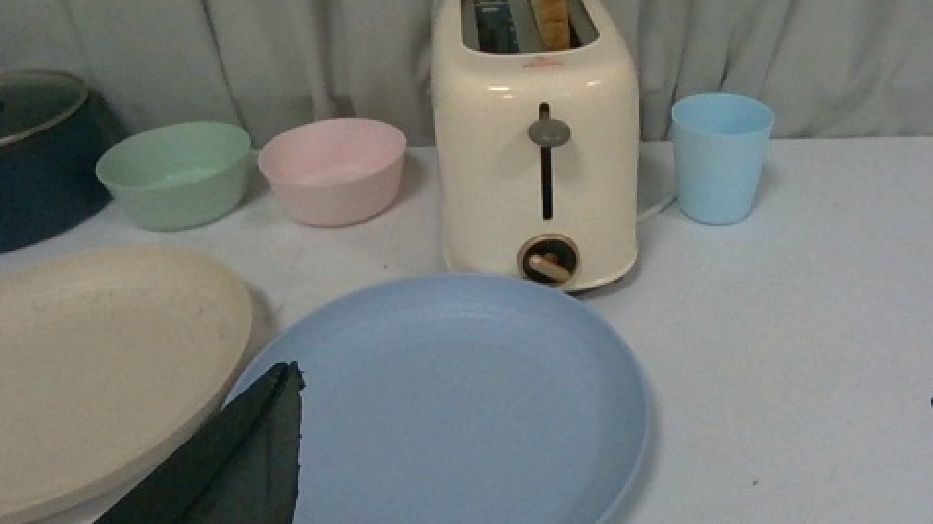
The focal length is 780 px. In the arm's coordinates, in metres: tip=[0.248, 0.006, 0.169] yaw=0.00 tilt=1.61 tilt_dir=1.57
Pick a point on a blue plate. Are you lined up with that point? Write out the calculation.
Blue plate: at (477, 407)
Spot straight below the gripper: below the image
Gap right in the image: about -0.042 m
Gap up in the image: about 0.254 m
Image right, in the arm's axes = (cos(yaw), sin(yaw)) = (cos(0.00), sin(0.00)) = (1.000, 0.000)
Image up, in the arm's axes = (-sin(yaw), cos(yaw)) = (0.000, 1.000)
Move = gap right * image right + gap up * image up = -0.042 * (1.000, 0.000) + 0.254 * (0.000, 1.000) = (-0.042, 0.254) m
Target = tip + move = (0.248, 0.006) + (-0.042, 0.254) = (0.206, 0.260) m
Distance to move = sqrt((-0.042)^2 + 0.254^2) = 0.257 m
Lined up (within 0.02 m)? 0.257 >= 0.02, so no
